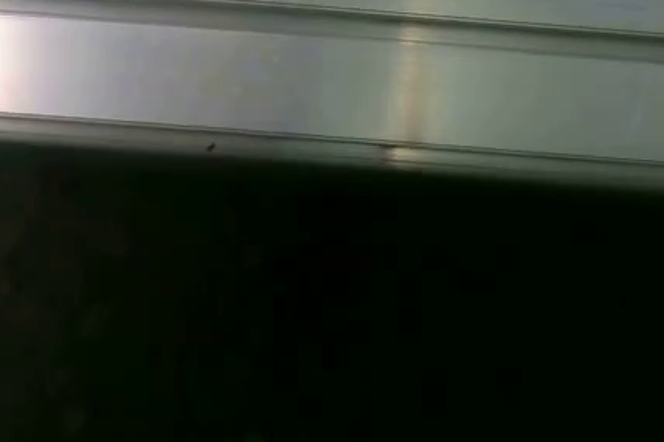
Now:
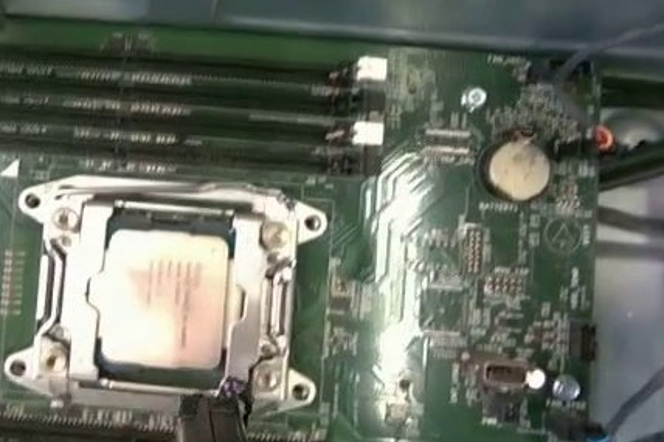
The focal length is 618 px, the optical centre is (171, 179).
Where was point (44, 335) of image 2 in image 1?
out of view
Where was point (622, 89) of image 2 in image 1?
out of view
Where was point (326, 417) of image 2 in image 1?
out of view
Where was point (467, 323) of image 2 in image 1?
out of view
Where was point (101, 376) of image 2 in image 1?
out of view
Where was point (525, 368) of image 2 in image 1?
out of view
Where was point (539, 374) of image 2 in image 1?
out of view
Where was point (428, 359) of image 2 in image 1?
out of view
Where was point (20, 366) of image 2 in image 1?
out of view
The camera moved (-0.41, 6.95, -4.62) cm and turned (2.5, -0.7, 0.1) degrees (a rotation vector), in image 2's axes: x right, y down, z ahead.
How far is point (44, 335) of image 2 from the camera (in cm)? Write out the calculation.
Same point in image 1: out of view, so can't triangulate
Depth by eye ~ 20.2 cm
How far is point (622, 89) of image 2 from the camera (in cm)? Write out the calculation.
Same point in image 1: out of view, so can't triangulate
Depth by eye ~ 22.4 cm
